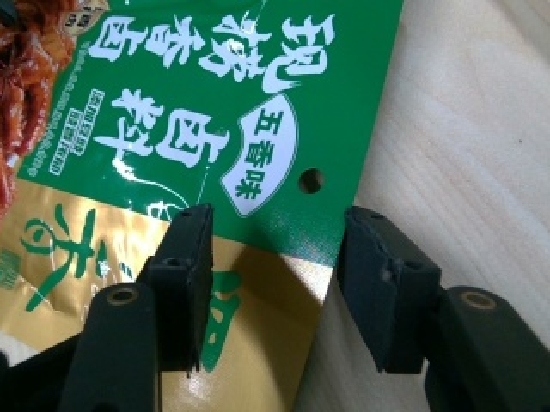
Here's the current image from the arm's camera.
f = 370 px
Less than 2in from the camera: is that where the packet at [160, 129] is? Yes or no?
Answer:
No.
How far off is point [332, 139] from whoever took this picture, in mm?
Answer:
114mm.
